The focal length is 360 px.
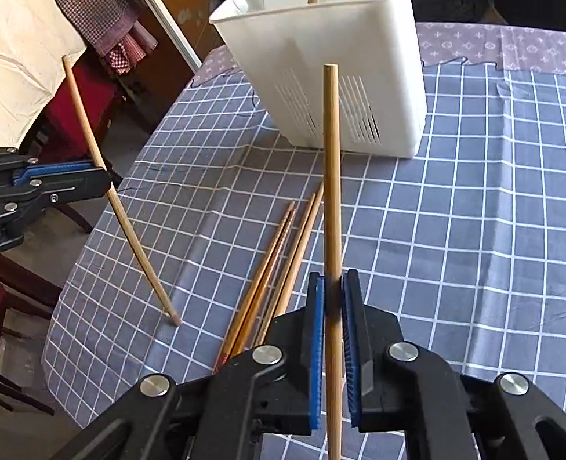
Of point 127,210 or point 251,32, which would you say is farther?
point 127,210

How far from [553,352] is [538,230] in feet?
0.303

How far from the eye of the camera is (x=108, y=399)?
0.298 m

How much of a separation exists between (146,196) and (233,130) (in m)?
0.133

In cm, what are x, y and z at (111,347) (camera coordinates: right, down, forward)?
(-17.9, 12.3, 32.5)

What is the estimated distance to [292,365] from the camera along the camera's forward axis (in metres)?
0.083

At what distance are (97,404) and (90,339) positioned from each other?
0.075 metres

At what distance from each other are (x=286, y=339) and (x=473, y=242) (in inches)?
7.77

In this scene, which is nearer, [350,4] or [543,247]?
[350,4]

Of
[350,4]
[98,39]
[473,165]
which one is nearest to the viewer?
[350,4]

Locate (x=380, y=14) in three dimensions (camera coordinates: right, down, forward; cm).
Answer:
(5.2, -12.1, 16.9)

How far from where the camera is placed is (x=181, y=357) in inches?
11.38

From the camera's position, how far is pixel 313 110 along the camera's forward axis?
280mm

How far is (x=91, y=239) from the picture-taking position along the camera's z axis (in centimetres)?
42.2

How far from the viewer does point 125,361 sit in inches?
12.24

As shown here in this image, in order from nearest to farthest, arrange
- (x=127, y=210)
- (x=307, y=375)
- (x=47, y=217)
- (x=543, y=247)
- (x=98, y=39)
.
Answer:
(x=307, y=375), (x=543, y=247), (x=127, y=210), (x=98, y=39), (x=47, y=217)

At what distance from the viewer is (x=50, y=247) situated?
1799mm

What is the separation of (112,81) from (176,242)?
137.4 centimetres

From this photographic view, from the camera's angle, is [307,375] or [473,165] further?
[473,165]

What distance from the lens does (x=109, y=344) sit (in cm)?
32.9

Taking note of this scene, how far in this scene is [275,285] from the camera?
11.29 inches

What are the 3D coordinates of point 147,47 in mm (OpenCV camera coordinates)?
(-557, -698, 1207)
